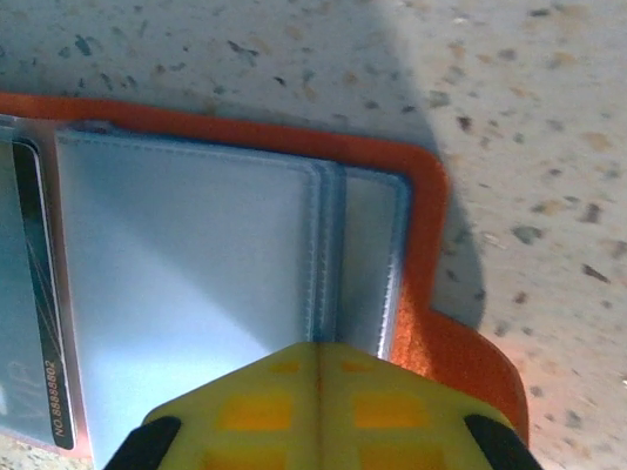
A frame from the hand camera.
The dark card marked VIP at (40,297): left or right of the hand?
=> left
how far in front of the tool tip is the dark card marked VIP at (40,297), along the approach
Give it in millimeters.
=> 18 mm
